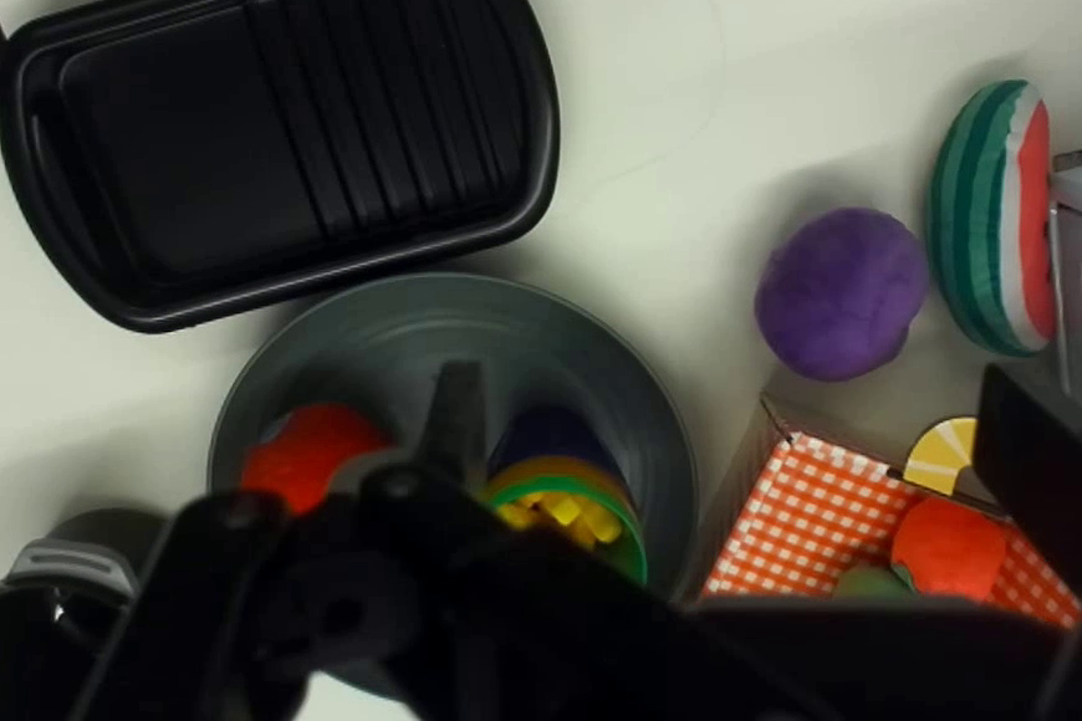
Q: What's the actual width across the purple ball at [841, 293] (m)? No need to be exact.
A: 0.07 m wide.
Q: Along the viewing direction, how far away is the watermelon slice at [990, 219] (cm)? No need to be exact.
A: That's 41 cm.
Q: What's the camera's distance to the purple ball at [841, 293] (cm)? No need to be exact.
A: I'd estimate 41 cm.
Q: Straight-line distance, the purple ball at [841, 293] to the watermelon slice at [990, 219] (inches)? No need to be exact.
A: Roughly 3 in.
